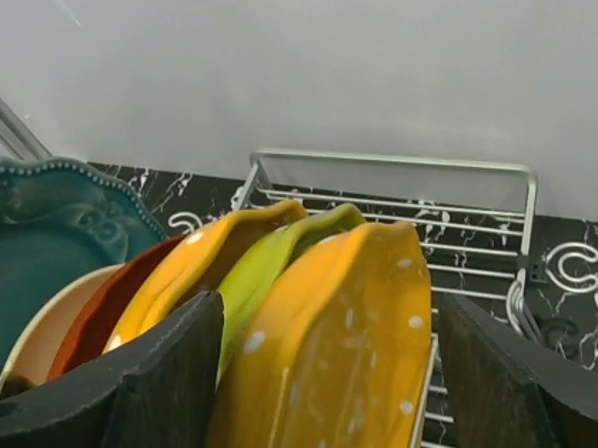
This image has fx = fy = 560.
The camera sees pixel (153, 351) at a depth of 10.2 centimeters.
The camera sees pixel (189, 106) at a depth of 63.9 centimeters.
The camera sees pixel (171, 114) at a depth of 66.5 centimeters.
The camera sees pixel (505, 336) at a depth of 10.7 centimeters.
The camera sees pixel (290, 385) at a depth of 14.6 centimeters.
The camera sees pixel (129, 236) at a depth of 33.1 centimeters.
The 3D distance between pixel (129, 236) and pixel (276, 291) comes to 19.1 centimeters.
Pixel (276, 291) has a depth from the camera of 16.4 centimeters.
